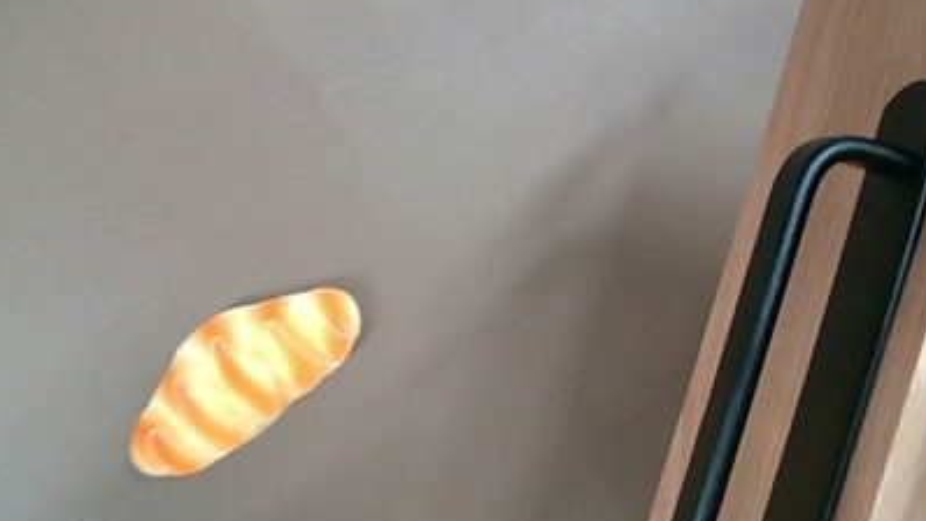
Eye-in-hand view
Query: In standard pixel coordinates, does the handle have a larger x-coordinate than the croissant?
A. no
B. yes
Result: B
Query: If the camera pans steadily, which direction, right or left, keeps the croissant in view the longest?
A. left
B. right
Result: A
Query: Which half of the frame is the better place to drop a tool that must not touch the handle, right or left?
A. right
B. left
Result: B
Query: If the image is revealed gradually from the bottom up, which of the handle or the croissant appears first?
A. the handle
B. the croissant
Result: B
